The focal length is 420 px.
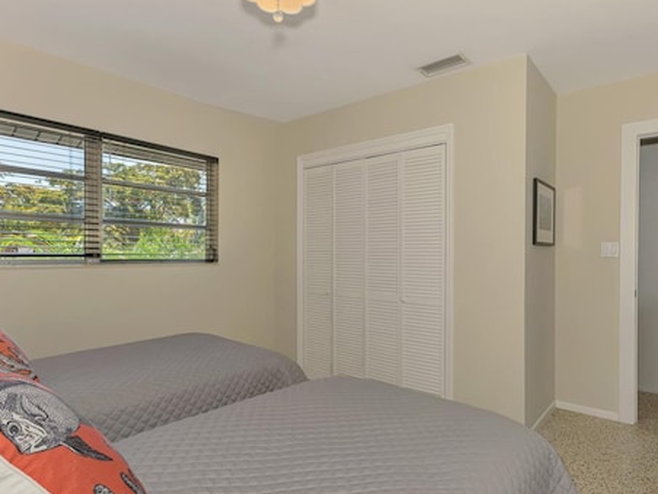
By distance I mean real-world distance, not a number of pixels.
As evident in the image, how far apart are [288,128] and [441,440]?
3445 mm

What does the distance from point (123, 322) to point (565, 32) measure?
3.46 meters

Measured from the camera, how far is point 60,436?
0.74 metres

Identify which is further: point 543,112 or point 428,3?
point 543,112

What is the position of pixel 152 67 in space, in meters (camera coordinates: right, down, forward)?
(-1.20, -1.22, 3.02)

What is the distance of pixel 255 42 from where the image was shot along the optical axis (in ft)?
8.64

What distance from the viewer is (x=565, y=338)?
124 inches

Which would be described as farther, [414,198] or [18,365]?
[414,198]

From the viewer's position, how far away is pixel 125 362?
86.6 inches

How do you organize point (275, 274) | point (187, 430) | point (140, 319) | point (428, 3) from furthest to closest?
point (275, 274) → point (140, 319) → point (428, 3) → point (187, 430)

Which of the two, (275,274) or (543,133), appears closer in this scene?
(543,133)

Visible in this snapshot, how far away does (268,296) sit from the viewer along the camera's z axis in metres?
4.16

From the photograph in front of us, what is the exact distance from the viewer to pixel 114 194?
126 inches

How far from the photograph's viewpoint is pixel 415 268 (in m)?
3.13

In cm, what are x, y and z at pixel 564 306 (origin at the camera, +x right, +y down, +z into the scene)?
(187, 47, 317)

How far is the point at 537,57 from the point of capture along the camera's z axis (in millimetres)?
2646

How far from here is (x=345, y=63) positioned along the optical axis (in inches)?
112

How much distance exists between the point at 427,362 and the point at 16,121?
311 cm

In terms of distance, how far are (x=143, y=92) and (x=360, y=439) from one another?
3063mm

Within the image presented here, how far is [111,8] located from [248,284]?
7.69 feet

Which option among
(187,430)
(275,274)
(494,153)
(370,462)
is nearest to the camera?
(370,462)

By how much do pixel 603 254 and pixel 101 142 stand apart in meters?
3.73

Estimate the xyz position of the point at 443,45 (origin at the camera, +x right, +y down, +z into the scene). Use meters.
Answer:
(0.71, -1.23, 2.55)
